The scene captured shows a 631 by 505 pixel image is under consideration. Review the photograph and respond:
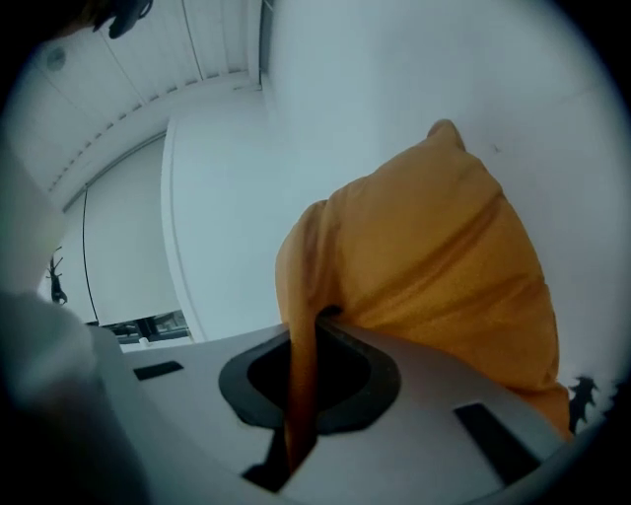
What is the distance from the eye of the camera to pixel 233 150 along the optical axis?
94.2 centimetres

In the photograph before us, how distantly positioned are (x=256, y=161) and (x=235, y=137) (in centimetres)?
31.9

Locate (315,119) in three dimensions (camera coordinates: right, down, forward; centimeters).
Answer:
(-0.5, -46.2, 43.1)

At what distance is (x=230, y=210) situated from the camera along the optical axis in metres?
0.930

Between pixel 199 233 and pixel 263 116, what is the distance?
43.94 inches

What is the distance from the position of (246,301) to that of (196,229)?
61.5 cm

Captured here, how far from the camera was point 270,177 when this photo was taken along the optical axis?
1.008 m

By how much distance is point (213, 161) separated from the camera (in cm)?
90.4

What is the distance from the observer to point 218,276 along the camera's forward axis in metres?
0.892

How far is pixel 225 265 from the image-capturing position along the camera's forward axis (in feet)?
2.980

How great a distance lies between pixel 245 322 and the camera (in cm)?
92.0

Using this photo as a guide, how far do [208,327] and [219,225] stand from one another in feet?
2.408

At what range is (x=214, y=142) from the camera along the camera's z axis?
35.58 inches

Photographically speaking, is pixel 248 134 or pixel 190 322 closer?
pixel 190 322

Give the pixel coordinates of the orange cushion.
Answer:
(434, 265)

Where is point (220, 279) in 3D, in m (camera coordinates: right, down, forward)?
(-0.658, 0.203, 0.895)

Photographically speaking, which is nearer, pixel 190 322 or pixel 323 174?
pixel 323 174

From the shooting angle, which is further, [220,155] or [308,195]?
[220,155]
